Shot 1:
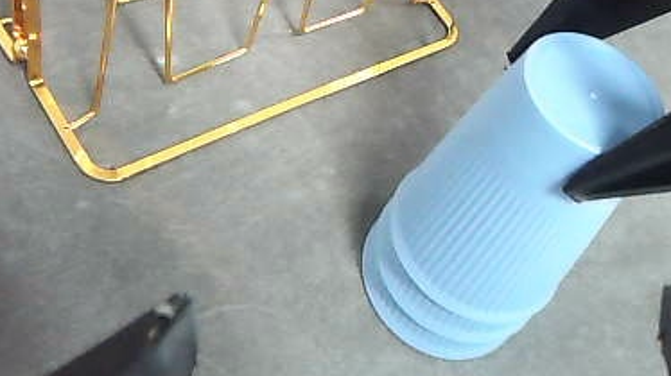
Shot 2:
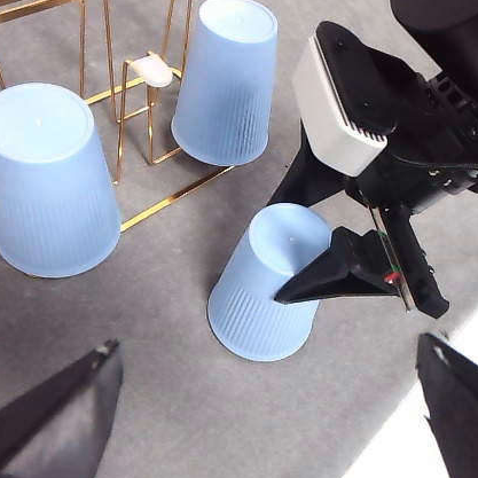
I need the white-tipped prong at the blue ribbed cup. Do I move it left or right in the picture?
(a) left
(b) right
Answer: b
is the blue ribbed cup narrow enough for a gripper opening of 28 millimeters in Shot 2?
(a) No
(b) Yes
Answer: a
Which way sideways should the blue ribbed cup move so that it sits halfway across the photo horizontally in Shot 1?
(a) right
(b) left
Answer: b
